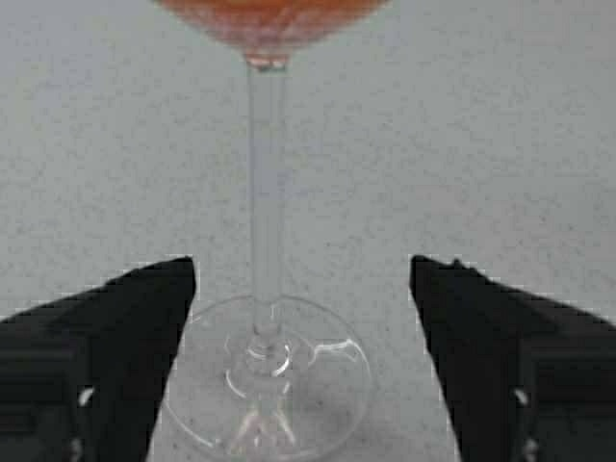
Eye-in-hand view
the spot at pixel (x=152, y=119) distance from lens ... 12.4 inches.
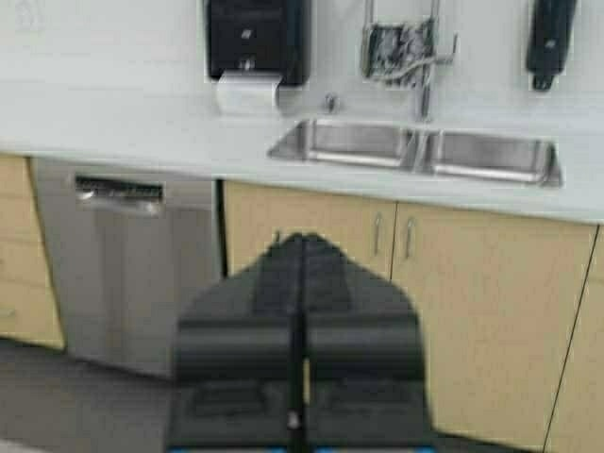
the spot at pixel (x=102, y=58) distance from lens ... 78.1 inches.
